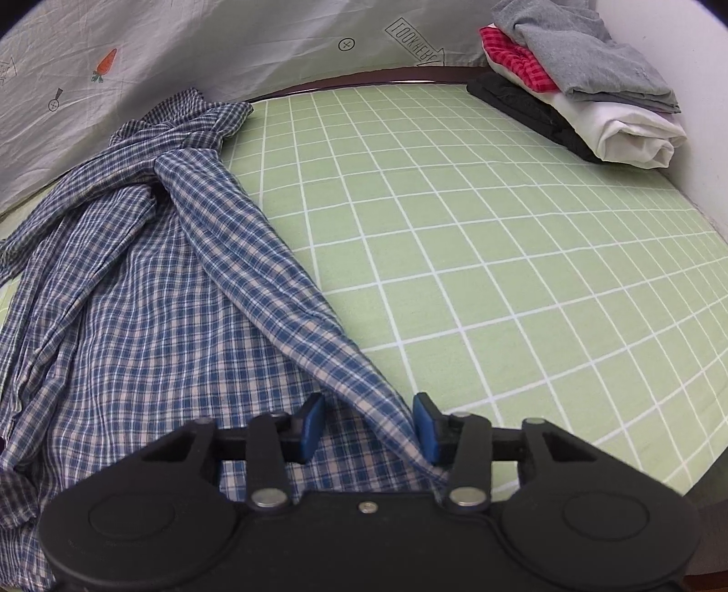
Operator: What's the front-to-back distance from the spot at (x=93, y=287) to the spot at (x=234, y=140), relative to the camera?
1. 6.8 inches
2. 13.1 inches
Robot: 1
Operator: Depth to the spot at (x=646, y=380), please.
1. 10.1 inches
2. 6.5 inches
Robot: 2
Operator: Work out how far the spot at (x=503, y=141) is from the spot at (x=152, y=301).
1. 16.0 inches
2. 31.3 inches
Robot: 1
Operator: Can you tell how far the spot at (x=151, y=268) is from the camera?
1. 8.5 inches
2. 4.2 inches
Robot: 1
